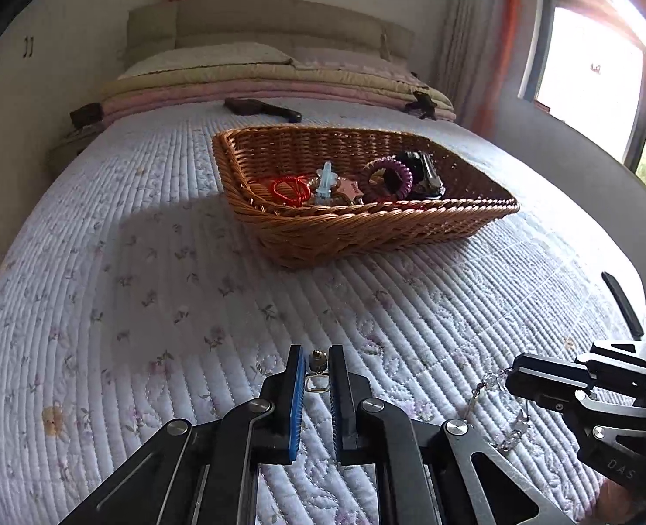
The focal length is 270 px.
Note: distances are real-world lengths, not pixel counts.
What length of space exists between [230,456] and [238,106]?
75.8 centimetres

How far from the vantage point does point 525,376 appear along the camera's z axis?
109mm

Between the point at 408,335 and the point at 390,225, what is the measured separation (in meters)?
0.072

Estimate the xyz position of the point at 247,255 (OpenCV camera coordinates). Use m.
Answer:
(-0.057, -0.005, 0.198)

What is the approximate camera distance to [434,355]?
155mm

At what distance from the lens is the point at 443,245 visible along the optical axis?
0.252 meters

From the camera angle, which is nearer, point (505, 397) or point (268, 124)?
point (505, 397)

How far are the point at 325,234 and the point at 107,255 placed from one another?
0.184m

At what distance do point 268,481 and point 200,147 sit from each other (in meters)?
0.434

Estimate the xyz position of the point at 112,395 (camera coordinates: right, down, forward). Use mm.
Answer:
(-116, 70, 100)

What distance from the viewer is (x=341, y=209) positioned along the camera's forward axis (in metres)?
0.143

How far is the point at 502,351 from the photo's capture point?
0.162 m

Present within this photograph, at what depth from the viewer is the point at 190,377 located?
0.398 feet

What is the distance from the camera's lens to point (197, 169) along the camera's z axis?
30.6 centimetres

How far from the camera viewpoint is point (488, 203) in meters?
0.204

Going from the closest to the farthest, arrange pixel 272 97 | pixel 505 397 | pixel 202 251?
pixel 505 397
pixel 202 251
pixel 272 97

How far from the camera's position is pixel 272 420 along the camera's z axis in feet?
0.238

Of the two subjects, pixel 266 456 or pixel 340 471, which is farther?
pixel 340 471

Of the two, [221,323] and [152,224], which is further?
[152,224]

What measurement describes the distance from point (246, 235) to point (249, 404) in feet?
0.529

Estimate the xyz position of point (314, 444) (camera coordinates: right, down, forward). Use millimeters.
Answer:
(-4, 86, 108)

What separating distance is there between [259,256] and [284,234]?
0.058 metres

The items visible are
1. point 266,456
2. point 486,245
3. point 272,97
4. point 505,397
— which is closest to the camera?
point 266,456
